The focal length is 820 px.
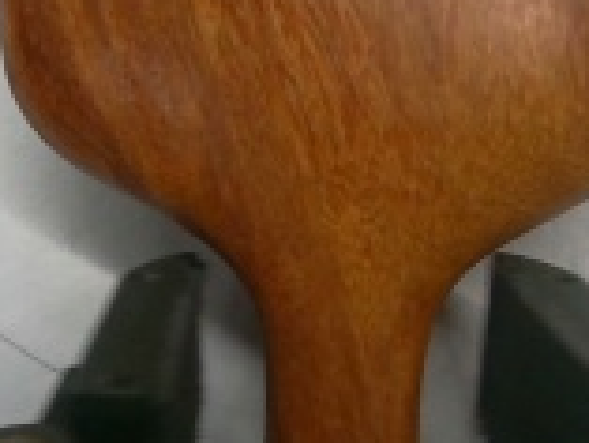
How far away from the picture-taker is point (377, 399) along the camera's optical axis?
7.4 centimetres

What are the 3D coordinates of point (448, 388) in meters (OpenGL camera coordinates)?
(0.022, -0.024, -0.116)

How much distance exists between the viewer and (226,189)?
0.076 metres

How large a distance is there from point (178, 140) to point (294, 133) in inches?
0.43

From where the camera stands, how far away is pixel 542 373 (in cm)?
8.0

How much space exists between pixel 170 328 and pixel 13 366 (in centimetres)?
4.9

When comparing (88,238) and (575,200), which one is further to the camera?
(88,238)

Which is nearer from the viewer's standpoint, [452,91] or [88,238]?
[452,91]

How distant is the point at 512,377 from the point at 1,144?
0.083 metres

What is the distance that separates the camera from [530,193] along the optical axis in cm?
7.6

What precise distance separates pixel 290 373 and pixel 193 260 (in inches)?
1.03

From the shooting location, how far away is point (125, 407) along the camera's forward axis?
0.226 feet

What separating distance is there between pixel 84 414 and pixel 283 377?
18 millimetres

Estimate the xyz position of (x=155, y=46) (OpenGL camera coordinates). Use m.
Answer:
(-0.013, 0.016, -0.075)

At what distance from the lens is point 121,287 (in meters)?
0.089

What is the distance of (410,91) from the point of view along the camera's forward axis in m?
0.074

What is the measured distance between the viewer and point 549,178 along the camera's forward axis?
7.5 cm

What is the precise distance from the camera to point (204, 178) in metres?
0.076

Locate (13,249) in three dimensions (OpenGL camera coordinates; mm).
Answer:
(-42, -4, -122)

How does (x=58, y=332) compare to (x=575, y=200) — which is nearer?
(x=575, y=200)

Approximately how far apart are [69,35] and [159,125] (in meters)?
0.012
